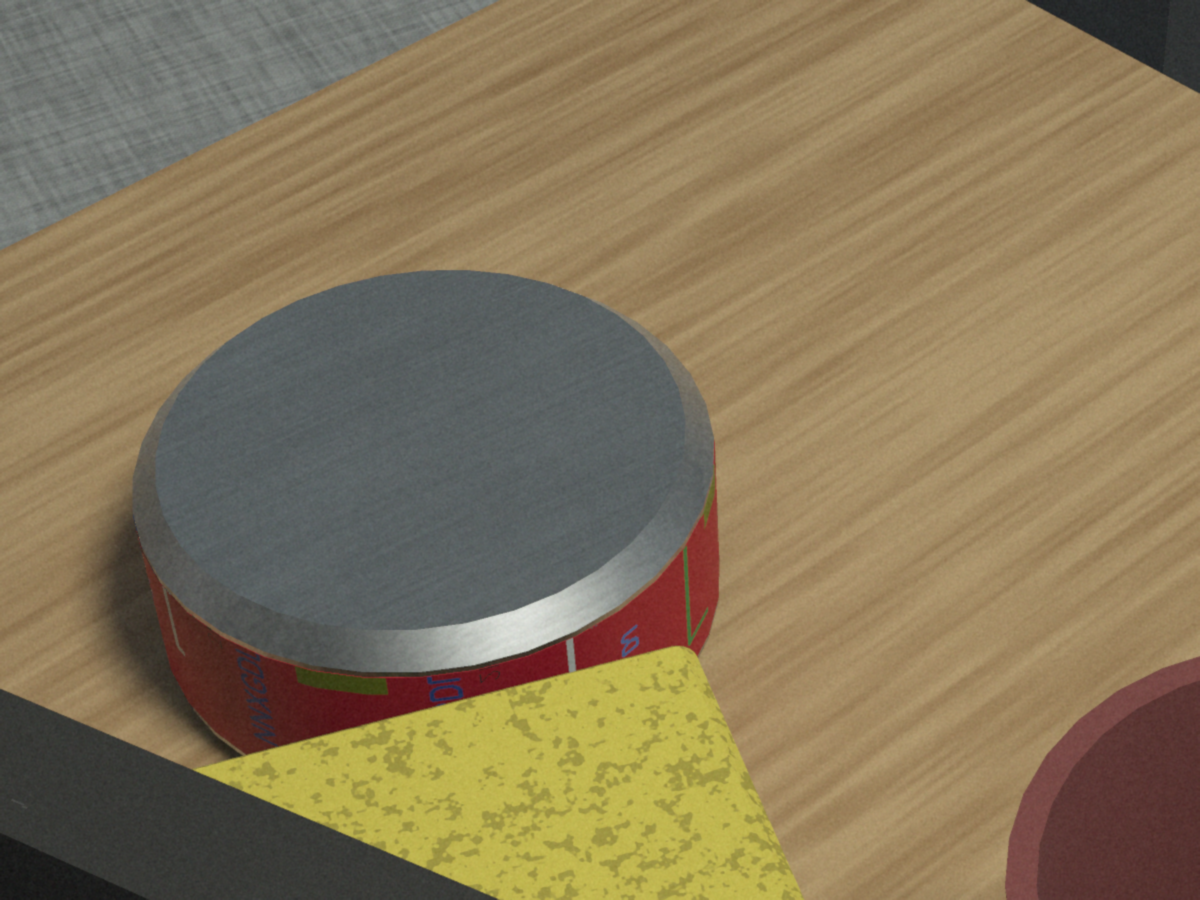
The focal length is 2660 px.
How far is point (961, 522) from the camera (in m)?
0.416
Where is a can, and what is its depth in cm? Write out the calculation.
Position in the image: (423, 503)
Opposite edges: (142, 552), (711, 429)
Span in pixels = √((711 − 142)² + (552 − 429)²) = 582 px
Actual span ≈ 8.3 cm
Distance = focal length × actual span ÷ span in pixels = 2660 × 8.3 ÷ 582 = 37.9 cm
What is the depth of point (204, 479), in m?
0.381
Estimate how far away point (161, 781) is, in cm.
22.8
